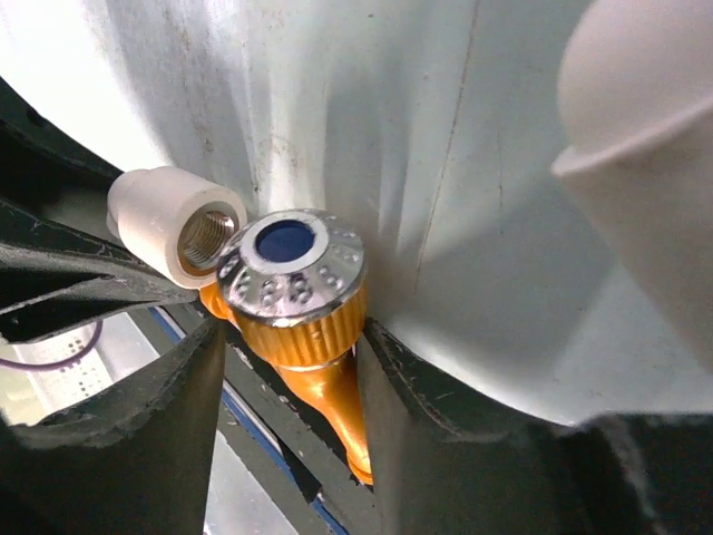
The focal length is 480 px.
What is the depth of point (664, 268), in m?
0.079
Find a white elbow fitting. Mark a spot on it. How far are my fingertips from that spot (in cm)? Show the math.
Where the fingertips would meet: pixel (287, 326), depth: about 14.9 cm
White elbow fitting: pixel (176, 214), depth: about 15.2 cm
Forward = object depth - fingertip depth = 15.2 - 14.9 = 0.3 cm
Right of the fingertips: about -3.5 cm
Down from the fingertips: about -3.5 cm
Distance = sqrt(forward^2 + right^2 + down^2) = sqrt(0.3^2 + (-3.5)^2 + (-3.5)^2) = 5.0 cm
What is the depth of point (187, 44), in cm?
17.6
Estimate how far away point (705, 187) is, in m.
0.070
